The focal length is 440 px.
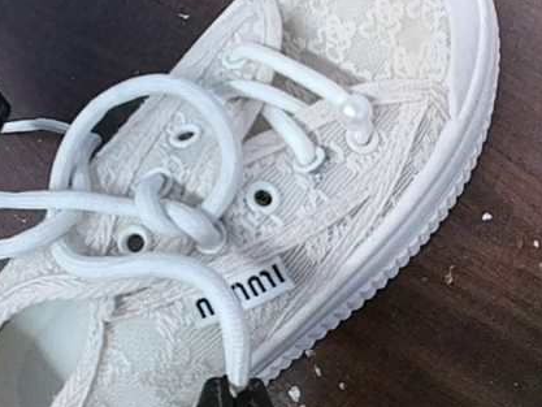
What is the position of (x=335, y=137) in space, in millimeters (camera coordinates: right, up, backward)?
(17, 17, -114)

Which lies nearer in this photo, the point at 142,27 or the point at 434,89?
the point at 434,89

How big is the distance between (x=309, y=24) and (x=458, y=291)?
0.104 m

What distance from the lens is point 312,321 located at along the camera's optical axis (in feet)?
0.380

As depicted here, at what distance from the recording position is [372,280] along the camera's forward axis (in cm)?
13.1

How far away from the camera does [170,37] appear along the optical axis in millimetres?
194

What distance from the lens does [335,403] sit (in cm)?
14.2

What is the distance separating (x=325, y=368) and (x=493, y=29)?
0.124 metres

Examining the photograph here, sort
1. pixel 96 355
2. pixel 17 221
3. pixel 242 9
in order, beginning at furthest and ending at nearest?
pixel 17 221
pixel 242 9
pixel 96 355

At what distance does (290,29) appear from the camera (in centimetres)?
14.0

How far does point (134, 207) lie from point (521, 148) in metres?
0.138

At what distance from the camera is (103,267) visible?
0.092m

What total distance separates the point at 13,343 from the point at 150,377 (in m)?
0.061

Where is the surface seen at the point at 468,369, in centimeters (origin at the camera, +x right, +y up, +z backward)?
(6.8, -5.8, -13.5)

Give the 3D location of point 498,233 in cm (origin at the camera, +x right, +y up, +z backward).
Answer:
(8.1, -1.2, -14.4)

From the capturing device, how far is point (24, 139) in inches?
7.82

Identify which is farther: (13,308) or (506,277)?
(506,277)

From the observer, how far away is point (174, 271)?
88 millimetres

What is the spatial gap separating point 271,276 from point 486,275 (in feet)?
0.280

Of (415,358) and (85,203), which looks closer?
(85,203)

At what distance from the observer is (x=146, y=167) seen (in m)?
0.109

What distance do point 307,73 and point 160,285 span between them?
0.065m

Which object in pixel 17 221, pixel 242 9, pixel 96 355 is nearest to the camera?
pixel 96 355
